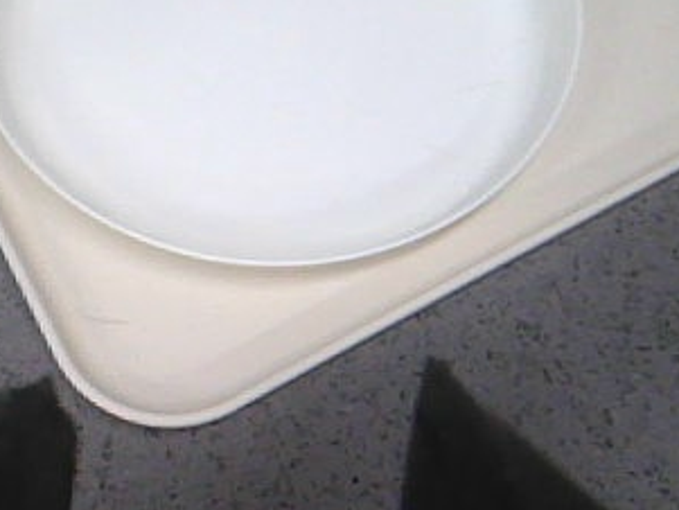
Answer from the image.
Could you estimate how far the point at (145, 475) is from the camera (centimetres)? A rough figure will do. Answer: About 29 centimetres.
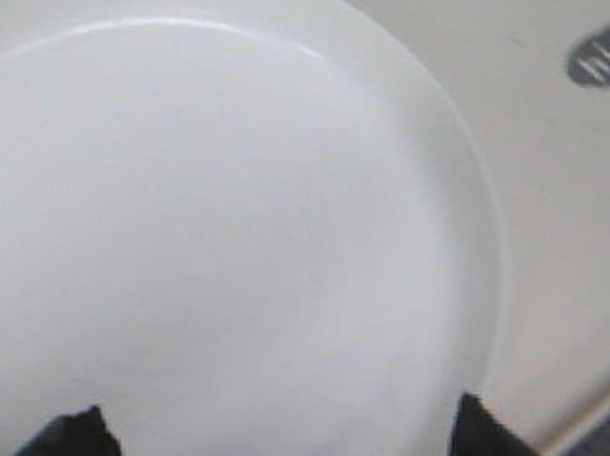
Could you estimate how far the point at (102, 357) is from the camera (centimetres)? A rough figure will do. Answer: About 24 centimetres.
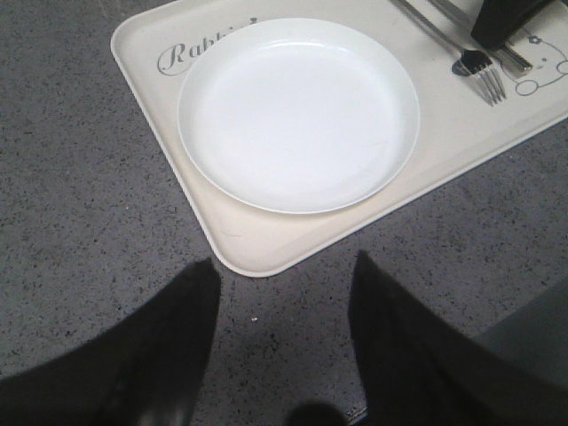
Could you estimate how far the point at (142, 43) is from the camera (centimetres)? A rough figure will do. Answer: About 39 centimetres.
